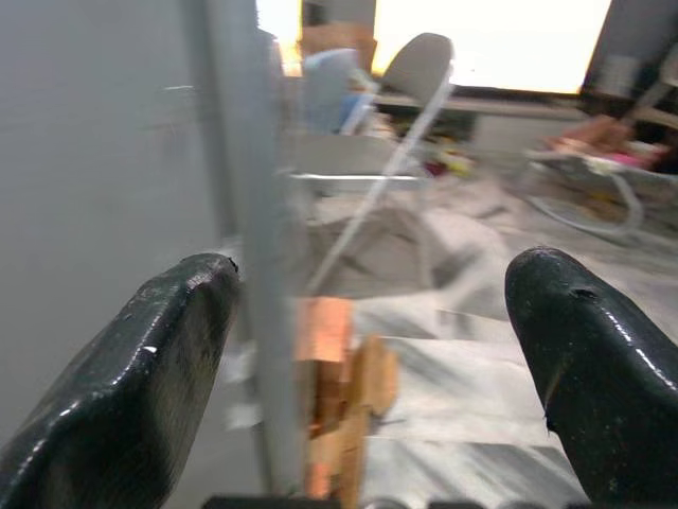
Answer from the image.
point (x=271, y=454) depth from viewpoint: 20.7 inches
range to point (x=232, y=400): 18.0 inches
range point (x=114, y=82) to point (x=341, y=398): 31.8 inches
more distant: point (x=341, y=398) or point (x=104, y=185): Point (x=341, y=398)
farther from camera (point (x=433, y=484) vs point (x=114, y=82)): Point (x=433, y=484)
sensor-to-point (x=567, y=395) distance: 2.9 inches
